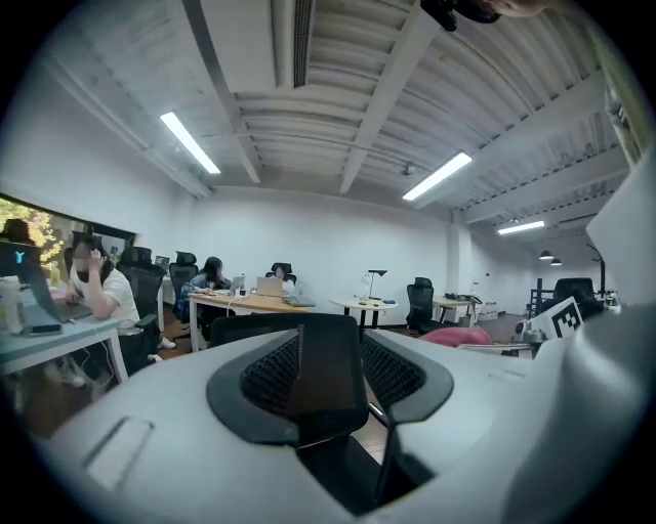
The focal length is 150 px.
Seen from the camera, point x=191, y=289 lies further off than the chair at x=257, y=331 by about 0.8 metres.
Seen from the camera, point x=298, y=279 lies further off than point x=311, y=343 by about 2.2 metres.
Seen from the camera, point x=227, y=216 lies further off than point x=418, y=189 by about 0.7 metres.
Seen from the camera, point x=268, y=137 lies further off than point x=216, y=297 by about 0.6 metres.
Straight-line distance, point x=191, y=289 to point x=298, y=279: 1.7 metres.
